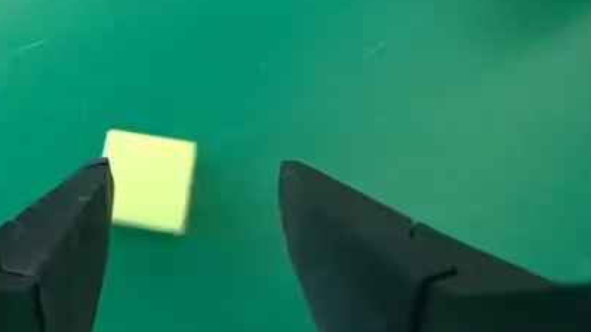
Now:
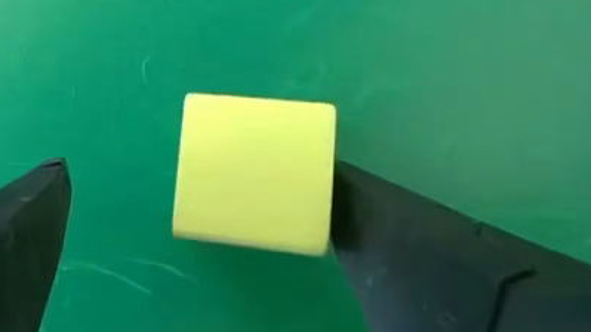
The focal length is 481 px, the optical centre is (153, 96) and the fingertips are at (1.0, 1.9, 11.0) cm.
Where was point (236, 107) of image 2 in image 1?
[138, 140]
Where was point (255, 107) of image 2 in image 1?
[150, 140]
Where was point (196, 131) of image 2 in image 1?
[111, 153]
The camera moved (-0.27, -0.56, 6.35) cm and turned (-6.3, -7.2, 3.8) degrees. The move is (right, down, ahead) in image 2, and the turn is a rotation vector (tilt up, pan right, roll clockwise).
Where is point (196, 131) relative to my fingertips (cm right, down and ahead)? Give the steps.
In image 1: (111, 153)
Lens distortion: small
Corrected for the turn = (111, 153) rotated by (6.3, 7.2, -3.8) degrees = (174, 100)
Shift in y = 100 − 131 = -31 px
Pixels from centre = 100 − 96 = 4 px
Depth = (focal length × move down − pixels from centre × move ahead) / shift = (481 × (-0.56) − 4 × 6.35) / (-31) = (-269.36 − 25.4) / (-31) = -294.76 / (-31) = 9.5 cm
Right of the camera = (x − centre x) × depth / focal length = (196 − 153) × 9.5 / 481 = 0.8 cm
Down from the camera = (y − centre y) × depth / focal length = (131 − 96) × 9.5 / 481 = 0.7 cm
From the fingertips = (right, down, depth) − fingertips = (0.8, 0.7, 9.5) − (1.0, 1.9, 11.0) = (-0.2, -1.2, -1.5) cm
Would closing now pinch that exact spot? maybe
